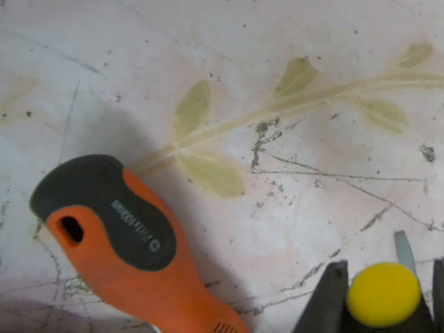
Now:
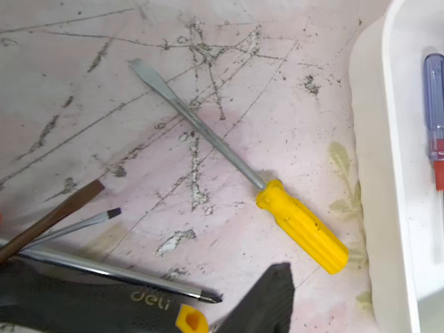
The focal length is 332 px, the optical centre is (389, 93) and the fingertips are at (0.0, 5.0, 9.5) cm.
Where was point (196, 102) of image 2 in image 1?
[430, 294]
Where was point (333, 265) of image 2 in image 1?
out of view
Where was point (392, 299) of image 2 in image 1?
out of view
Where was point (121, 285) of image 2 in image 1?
out of view
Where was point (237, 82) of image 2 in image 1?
out of view
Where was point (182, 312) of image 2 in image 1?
out of view
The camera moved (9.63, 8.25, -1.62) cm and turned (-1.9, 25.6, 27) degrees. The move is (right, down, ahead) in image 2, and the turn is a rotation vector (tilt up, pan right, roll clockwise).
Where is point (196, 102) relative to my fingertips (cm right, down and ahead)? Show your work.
In image 1: (430, 294)
Lens distortion: small
Without the rotation = (430, 294) rotated by (1.9, -25.6, -27) degrees = (368, 272)
Shift in x = 368 - 196 = 172 px
Pixels from centre = 368 - 389 = -21 px
Depth = (focal length * move right - pixels from centre * move ahead) / shift = (332 * 9.63 - (-21) * (-1.62)) / 172 = (3197.16 - 34.02) / 172 = 3163.14 / 172 = 18.4 cm
Right of the camera = (x - centre x) * depth / focal length = (196 - 389) * 18.4 / 332 = -10.7 cm
Down from the camera = (y - centre y) * depth / focal length = (102 - 93) * 18.4 / 332 = 0.5 cm
Offset = (right, down, depth) - fingertips = (-10.7, 0.5, 18.4) - (0.0, 5.0, 9.5) = (-10.7, -4.5, 8.9) cm
Between the fingers? no
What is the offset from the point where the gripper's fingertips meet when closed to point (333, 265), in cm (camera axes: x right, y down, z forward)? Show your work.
In image 1: out of view, so can't triangulate
Estimated depth ~ 20.6 cm
Right of the camera ~ -3.5 cm
Down from the camera ~ 10.0 cm
Offset = (right, down, depth) - fingertips = (-3.5, 10.0, 20.6) - (0.0, 5.0, 9.5) = (-3.5, 5.0, 11.1) cm
Between the fingers? no
